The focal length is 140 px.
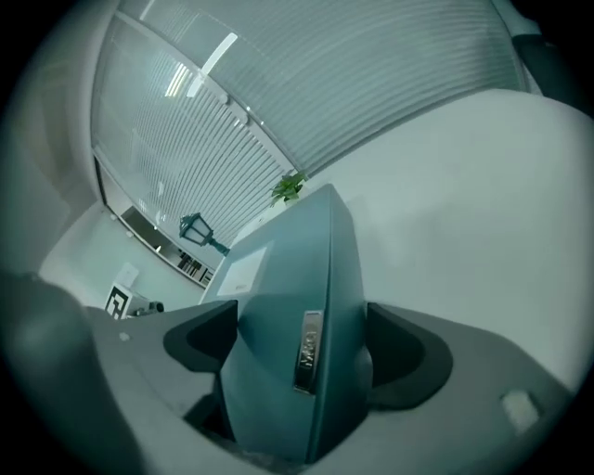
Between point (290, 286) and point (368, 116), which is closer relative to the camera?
point (290, 286)

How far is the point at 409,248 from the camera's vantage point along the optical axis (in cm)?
10.7

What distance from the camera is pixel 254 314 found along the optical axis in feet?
0.305

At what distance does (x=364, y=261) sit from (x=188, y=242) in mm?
1137

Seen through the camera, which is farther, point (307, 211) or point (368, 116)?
point (368, 116)

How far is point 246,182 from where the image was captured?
0.509 metres

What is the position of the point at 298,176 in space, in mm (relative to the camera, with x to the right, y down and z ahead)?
(-2, -116, 266)

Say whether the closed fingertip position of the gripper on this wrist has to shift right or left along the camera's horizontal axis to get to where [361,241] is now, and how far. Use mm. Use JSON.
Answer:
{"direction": "right", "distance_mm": 78}

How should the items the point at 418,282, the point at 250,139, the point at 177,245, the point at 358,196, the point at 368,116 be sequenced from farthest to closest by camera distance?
the point at 177,245, the point at 250,139, the point at 368,116, the point at 358,196, the point at 418,282

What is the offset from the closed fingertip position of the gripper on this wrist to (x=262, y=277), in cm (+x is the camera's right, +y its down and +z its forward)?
(-2.6, -1.5, 1.2)

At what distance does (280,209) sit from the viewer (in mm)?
427

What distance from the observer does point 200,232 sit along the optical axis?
0.289 metres

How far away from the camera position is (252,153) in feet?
1.410

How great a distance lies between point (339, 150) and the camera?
38.9 cm

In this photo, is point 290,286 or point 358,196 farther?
point 358,196

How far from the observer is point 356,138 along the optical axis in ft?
1.158

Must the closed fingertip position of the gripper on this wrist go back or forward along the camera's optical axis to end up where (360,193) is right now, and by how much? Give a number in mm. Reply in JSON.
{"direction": "forward", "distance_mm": 104}

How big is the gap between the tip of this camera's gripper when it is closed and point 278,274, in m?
0.024

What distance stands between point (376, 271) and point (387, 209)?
0.083m

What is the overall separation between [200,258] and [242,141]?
0.972 m

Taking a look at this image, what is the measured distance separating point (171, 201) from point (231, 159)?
536mm

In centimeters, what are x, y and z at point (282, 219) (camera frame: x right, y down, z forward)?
(-1.6, -1.5, 13.6)

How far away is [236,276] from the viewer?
0.157 meters

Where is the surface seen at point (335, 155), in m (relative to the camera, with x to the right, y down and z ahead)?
(0.114, -0.252, 0.401)

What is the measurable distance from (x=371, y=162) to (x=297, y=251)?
0.876 feet

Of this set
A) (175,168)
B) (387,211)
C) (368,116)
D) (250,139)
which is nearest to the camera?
(387,211)

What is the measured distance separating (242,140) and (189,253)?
1003 millimetres
